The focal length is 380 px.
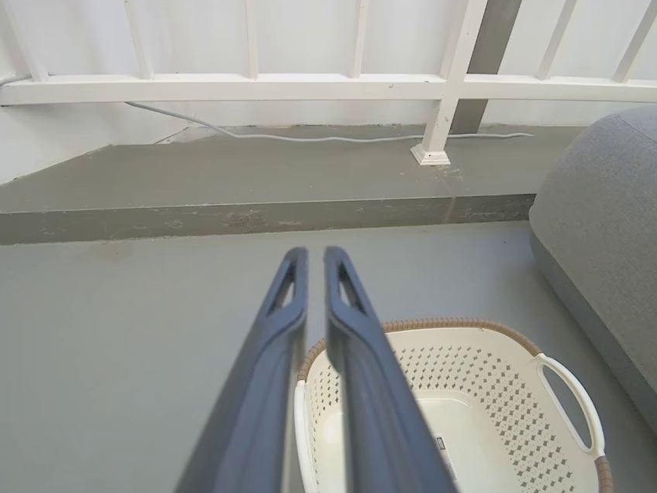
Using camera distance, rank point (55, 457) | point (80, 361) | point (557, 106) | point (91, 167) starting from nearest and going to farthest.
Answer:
1. point (55, 457)
2. point (80, 361)
3. point (91, 167)
4. point (557, 106)

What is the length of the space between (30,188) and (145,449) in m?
0.552

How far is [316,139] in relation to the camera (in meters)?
0.893

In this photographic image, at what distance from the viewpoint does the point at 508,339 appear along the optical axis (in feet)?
1.510

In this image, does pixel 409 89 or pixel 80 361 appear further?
pixel 409 89

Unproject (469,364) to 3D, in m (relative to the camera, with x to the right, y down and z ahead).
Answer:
(0.182, 0.153, 0.506)

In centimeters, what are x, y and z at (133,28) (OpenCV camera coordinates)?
(-32.2, -36.3, 59.1)

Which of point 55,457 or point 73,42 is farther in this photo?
point 73,42

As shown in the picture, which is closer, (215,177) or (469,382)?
(469,382)

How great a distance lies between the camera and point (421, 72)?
0.973 metres

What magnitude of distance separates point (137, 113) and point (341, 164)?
47.0 cm

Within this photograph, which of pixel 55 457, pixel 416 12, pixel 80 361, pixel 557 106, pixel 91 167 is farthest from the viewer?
pixel 557 106

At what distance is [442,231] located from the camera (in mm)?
804

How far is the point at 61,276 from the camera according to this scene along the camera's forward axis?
0.630 metres

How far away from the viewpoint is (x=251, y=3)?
0.593m

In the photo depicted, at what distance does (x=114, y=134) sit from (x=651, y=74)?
1.368 m

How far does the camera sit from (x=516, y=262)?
0.754 meters

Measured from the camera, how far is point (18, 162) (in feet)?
2.247

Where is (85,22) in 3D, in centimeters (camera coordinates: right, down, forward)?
(-45.7, -42.2, 65.9)

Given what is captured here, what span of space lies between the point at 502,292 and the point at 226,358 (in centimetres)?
48.9

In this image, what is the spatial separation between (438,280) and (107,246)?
0.623 metres

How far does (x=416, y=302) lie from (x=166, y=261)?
45.4 centimetres

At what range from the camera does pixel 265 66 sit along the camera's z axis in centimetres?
89.3
